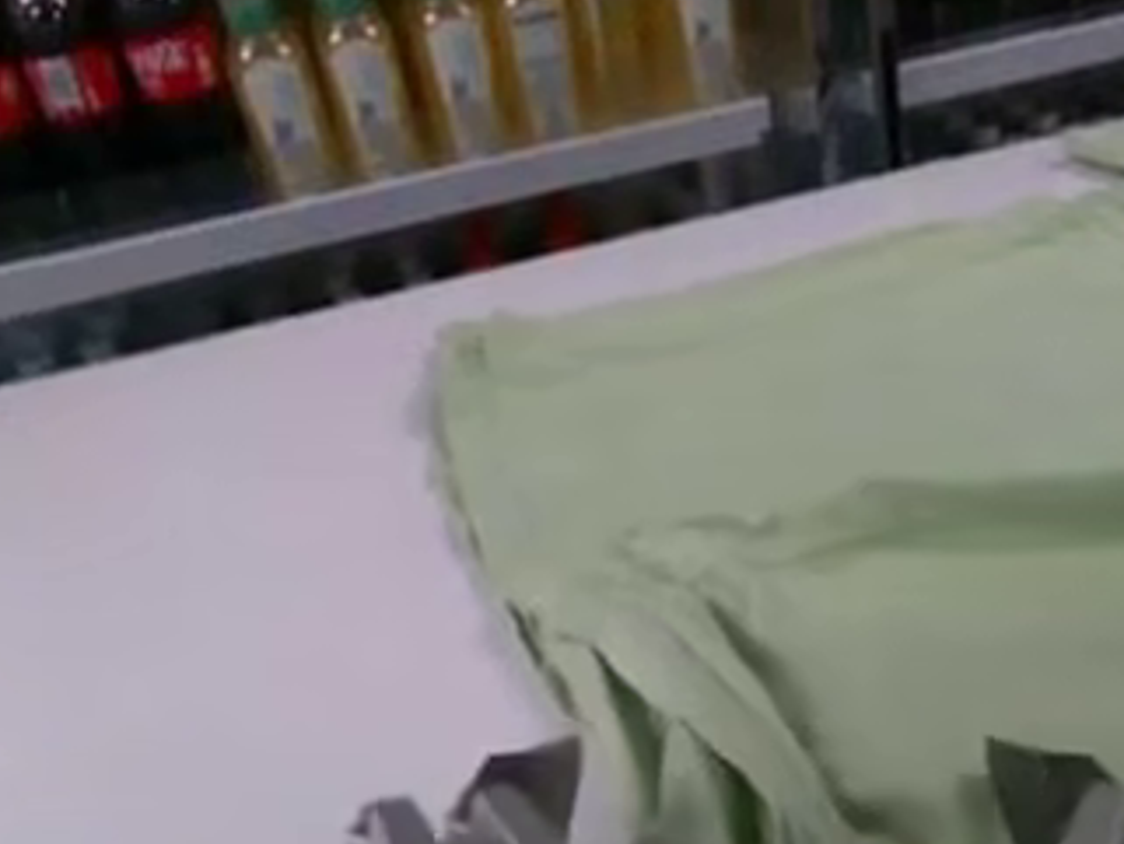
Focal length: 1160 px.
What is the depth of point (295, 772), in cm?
28.6
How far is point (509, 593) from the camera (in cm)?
33.0
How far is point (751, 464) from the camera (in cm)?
37.9
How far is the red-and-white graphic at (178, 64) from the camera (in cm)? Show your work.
Actual size ≈ 6.5 cm
Edge pixels: (135, 75), (219, 54)
Size in pixels = sqrt((219 - 135)^2 + (75 - 54)^2) = 87 px
Depth = focal length * actual size / size in pixels = 1160 * 6.5 / 87 = 86.7 cm
